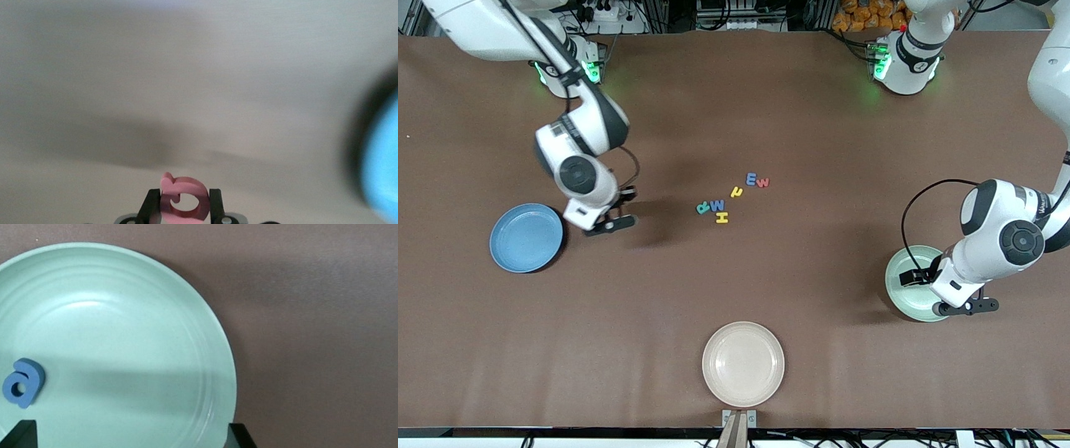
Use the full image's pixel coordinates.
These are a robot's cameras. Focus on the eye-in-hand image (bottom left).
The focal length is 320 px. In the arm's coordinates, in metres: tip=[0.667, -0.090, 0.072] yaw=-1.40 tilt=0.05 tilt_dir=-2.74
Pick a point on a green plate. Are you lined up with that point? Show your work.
Green plate: pixel (151, 296)
Where the gripper would land: (138, 388)
Error right in the picture ≈ 0.012 m
Error up in the picture ≈ 0.067 m
Picture right, in the arm's axes = (cos(yaw), sin(yaw)) = (cos(-1.40), sin(-1.40)) = (0.170, -0.985)
Picture up, in the arm's axes = (-sin(yaw), cos(yaw)) = (0.985, 0.170)
Move = error right × picture right + error up × picture up = 0.012 × (0.170, -0.985) + 0.067 × (0.985, 0.170) = (0.068, 0.000) m
Goal = tip + move = (0.667, -0.090) + (0.068, 0.000) = (0.735, -0.090) m
Distance to move = √(0.068² + 0.000²) = 0.068 m
Lined up (within 0.02 m)? 0.068 ≥ 0.02, so no
